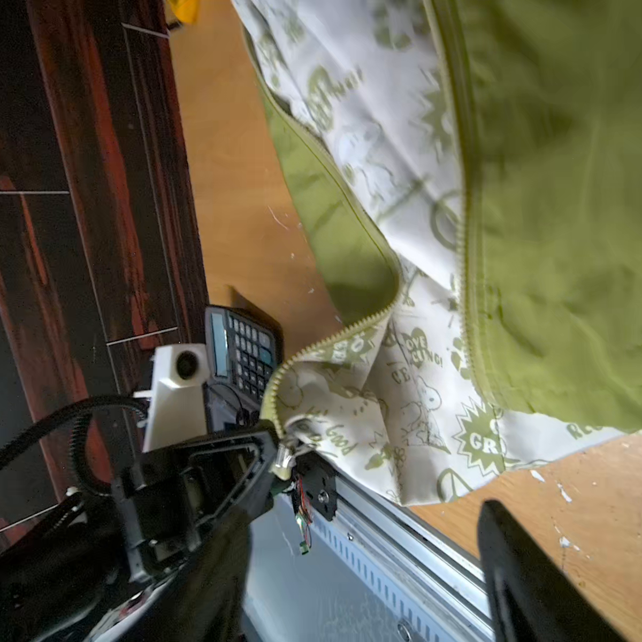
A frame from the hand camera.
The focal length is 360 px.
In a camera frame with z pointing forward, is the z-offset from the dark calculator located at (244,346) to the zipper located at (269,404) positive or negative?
negative
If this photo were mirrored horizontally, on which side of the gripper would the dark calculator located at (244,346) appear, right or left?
right
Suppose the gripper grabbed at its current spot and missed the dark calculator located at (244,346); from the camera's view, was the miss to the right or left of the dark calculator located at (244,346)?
right
